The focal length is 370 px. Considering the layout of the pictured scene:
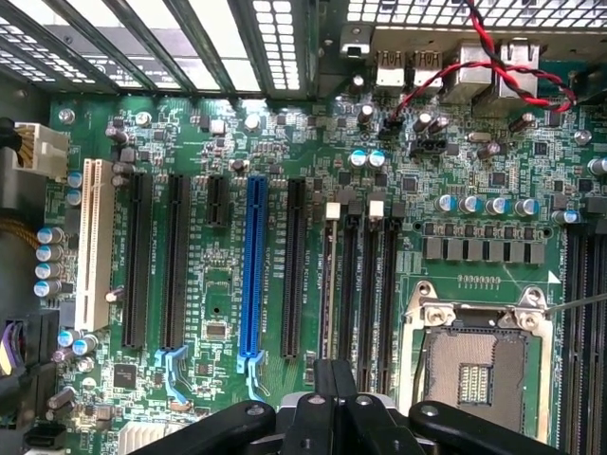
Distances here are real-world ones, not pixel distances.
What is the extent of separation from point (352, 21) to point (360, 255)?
0.108 m

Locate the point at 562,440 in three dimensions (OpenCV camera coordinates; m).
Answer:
(0.133, 0.107, 0.189)

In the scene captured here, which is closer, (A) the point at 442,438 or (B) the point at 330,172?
(A) the point at 442,438

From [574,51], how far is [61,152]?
0.826ft

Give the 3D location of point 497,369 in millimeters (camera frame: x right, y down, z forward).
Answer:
(100, 70, 189)

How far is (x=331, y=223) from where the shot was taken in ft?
0.586

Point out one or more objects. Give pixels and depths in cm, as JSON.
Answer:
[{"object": "silver-framed processor socket", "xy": [478, 354], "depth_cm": 19.0}]

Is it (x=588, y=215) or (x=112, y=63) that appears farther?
(x=588, y=215)

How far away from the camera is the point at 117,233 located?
0.646ft

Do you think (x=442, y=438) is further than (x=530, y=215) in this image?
No

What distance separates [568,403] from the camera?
0.188 metres

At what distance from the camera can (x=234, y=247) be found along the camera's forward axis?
0.196m

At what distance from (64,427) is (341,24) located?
244mm

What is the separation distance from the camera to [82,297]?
18.3cm

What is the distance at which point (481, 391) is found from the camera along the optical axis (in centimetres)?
19.0

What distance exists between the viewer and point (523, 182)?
191 millimetres

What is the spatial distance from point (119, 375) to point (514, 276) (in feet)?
0.699

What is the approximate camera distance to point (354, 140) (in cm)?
19.5
